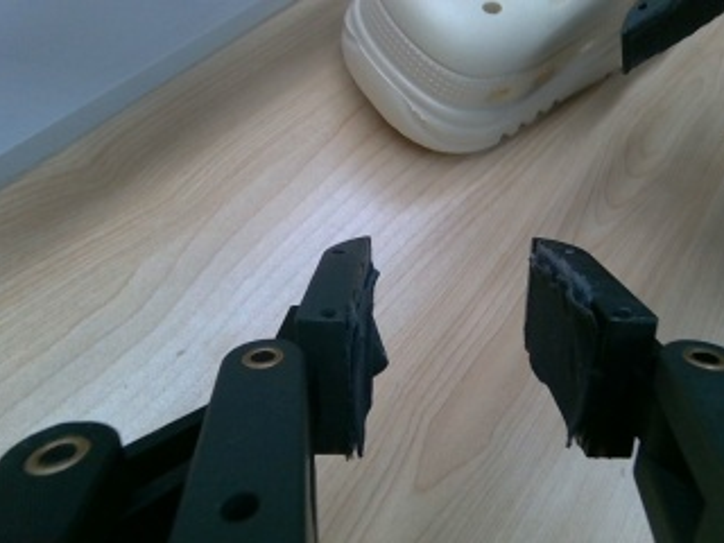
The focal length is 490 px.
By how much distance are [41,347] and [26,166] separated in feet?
0.241

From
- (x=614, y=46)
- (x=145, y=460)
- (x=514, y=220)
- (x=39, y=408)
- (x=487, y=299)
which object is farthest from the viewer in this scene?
(x=614, y=46)

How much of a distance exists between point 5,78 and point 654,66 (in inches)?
14.02

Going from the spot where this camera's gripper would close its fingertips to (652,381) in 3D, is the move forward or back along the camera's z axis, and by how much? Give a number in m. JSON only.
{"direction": "back", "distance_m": 0.039}

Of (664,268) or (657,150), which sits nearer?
(664,268)

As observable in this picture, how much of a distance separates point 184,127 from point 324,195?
6.8 cm

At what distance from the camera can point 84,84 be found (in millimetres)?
210

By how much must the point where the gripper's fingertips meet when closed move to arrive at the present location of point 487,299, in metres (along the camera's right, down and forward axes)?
(0.036, 0.010, 0.100)

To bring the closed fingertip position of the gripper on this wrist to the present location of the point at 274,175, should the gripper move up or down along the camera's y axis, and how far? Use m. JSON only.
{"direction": "up", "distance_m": 0.044}

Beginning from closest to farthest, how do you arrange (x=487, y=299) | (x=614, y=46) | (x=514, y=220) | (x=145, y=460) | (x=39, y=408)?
1. (x=145, y=460)
2. (x=39, y=408)
3. (x=487, y=299)
4. (x=514, y=220)
5. (x=614, y=46)

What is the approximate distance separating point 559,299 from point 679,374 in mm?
28

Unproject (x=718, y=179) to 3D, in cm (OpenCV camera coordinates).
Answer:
(21.1, -5.4, 27.3)

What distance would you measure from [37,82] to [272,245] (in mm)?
114

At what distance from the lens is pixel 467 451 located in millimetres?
181

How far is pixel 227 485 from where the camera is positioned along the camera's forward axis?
0.170 feet

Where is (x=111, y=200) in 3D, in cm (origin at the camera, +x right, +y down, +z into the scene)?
(-9.7, -2.8, 19.9)

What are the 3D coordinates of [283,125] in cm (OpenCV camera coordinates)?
(-3.6, -6.8, 23.1)

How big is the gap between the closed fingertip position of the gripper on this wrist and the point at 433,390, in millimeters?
91

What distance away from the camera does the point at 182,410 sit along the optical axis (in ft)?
0.559

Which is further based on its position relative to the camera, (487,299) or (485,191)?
(485,191)

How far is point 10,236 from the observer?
0.610 ft

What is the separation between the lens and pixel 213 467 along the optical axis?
0.054m

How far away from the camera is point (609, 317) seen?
72 mm

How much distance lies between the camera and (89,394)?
168 mm

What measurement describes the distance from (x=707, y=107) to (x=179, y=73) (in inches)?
12.47

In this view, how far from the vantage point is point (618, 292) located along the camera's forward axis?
0.256 feet

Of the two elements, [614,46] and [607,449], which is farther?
[614,46]
